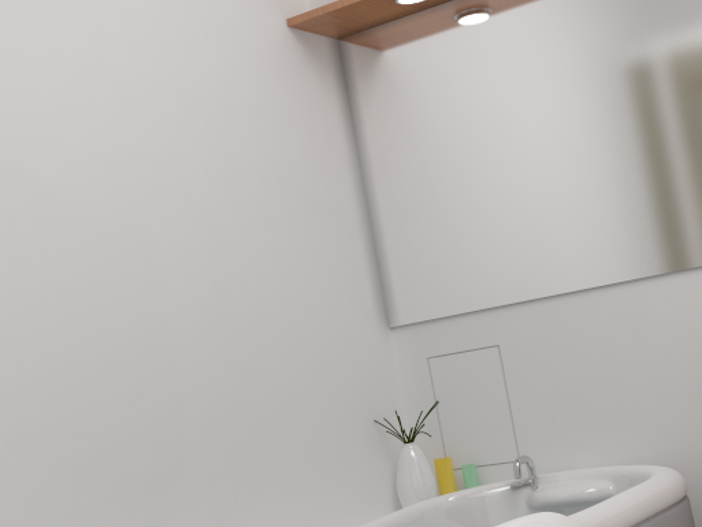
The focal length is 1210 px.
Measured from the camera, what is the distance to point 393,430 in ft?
11.5

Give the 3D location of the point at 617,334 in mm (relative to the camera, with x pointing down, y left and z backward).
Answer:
(192, -719, -3234)

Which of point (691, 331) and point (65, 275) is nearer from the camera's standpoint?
point (65, 275)

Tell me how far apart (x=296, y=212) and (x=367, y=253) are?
350 mm

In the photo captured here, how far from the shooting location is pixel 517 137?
337cm

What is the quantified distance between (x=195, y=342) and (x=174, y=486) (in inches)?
13.6

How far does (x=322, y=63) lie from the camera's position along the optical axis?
3.58m

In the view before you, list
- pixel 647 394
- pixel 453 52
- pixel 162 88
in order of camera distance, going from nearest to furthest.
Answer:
pixel 162 88 → pixel 647 394 → pixel 453 52

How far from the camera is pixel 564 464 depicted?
3.32 meters

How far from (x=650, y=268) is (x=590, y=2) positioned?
738 millimetres

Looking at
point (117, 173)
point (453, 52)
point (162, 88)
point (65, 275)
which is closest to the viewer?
point (65, 275)

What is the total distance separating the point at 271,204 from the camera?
3228mm

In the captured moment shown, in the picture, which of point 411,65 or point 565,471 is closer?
point 565,471

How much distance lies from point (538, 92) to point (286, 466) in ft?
4.02

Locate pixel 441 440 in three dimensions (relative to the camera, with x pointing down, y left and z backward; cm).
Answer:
(52, -26, -353)

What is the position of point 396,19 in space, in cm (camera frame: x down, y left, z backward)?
(-72, -13, -357)

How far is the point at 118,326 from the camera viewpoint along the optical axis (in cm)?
266

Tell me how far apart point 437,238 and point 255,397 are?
81cm

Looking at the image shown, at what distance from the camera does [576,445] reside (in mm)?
3301

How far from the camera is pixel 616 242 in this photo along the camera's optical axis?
127 inches

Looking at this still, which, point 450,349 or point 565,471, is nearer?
point 565,471

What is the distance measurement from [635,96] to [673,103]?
107 mm

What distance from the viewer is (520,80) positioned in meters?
3.36
